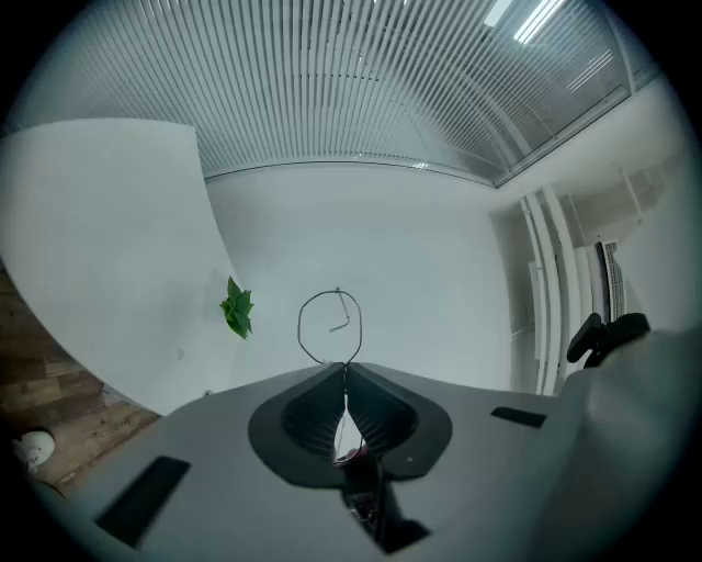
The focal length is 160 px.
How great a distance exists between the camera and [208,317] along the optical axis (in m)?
0.411

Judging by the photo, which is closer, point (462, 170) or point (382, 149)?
point (382, 149)

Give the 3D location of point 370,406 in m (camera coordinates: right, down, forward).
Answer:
(0.011, 0.071, 0.080)

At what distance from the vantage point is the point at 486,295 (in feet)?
2.807

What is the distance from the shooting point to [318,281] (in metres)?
0.725

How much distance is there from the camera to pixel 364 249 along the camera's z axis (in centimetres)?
80.6

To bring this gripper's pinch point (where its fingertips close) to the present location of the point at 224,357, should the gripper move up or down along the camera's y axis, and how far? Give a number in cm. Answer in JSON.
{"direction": "down", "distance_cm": 20.7}

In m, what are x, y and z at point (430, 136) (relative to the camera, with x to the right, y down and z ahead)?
(0.304, -0.552, 0.482)

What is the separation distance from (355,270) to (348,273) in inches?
1.58

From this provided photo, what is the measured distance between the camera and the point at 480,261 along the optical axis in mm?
915

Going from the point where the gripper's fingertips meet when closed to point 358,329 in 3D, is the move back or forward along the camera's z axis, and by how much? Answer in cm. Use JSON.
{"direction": "forward", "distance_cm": 58.6}

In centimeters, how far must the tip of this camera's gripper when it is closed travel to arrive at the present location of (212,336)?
54.4

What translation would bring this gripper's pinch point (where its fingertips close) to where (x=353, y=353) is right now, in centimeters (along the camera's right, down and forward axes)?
(0.2, 26.1, 55.8)

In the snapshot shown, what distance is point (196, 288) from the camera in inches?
14.88

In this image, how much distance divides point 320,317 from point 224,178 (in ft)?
2.342

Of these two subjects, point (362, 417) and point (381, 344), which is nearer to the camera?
point (362, 417)

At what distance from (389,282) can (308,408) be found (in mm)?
735

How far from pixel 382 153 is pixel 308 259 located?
1.849ft

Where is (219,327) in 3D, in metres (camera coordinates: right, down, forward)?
(-0.440, 0.160, 0.459)

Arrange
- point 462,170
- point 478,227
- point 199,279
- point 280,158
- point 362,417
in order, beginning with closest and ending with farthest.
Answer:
1. point 362,417
2. point 199,279
3. point 280,158
4. point 462,170
5. point 478,227

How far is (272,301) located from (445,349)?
2.786 feet

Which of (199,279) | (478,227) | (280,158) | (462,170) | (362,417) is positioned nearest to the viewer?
(362,417)

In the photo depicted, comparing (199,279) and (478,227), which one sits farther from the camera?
(478,227)

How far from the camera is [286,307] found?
26.59 inches

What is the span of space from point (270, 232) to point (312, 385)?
79.1cm

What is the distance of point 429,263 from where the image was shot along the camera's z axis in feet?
2.736

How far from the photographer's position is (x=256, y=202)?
24.28 inches
